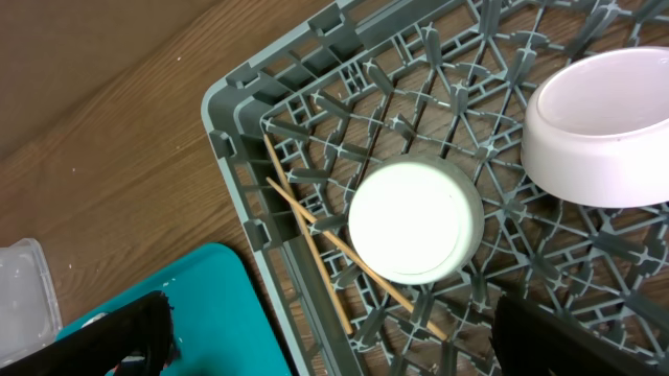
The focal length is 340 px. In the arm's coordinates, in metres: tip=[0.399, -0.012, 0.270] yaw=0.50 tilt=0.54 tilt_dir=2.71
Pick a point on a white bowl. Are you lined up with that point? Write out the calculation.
White bowl: at (596, 132)
Where the gripper would land: (410, 231)
Gap right in the picture ≈ 0.115 m
Gap up in the picture ≈ 0.069 m
Picture right, in the arm's axes = (cos(yaw), sin(yaw)) = (cos(0.50), sin(0.50)) = (0.878, 0.479)
Picture up, in the arm's axes = (-sin(yaw), cos(yaw)) = (-0.479, 0.878)
Move = gap right · picture right + gap up · picture up = 0.115 · (0.878, 0.479) + 0.069 · (-0.479, 0.878) = (0.068, 0.116) m
New position = tip + move = (0.399, -0.012) + (0.068, 0.116) = (0.467, 0.104) m
Distance to move = √(0.068² + 0.116²) = 0.134 m
Lined up (within 0.02 m)? 0.134 ≥ 0.02, so no
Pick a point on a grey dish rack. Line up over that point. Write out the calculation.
Grey dish rack: at (402, 76)
Where the gripper would land: (410, 231)
Gap right in the picture ≈ -0.020 m
Gap up in the picture ≈ 0.151 m
Picture right, in the arm's axes = (cos(yaw), sin(yaw)) = (cos(0.50), sin(0.50)) = (0.878, 0.479)
Picture up, in the arm's axes = (-sin(yaw), cos(yaw)) = (-0.479, 0.878)
Move = gap right · picture right + gap up · picture up = -0.020 · (0.878, 0.479) + 0.151 · (-0.479, 0.878) = (-0.090, 0.123) m
New position = tip + move = (0.399, -0.012) + (-0.090, 0.123) = (0.309, 0.111) m
Distance to move = √((-0.090)² + 0.123²) = 0.152 m
Lined up already (within 0.02 m)? 0.152 ≥ 0.02, so no
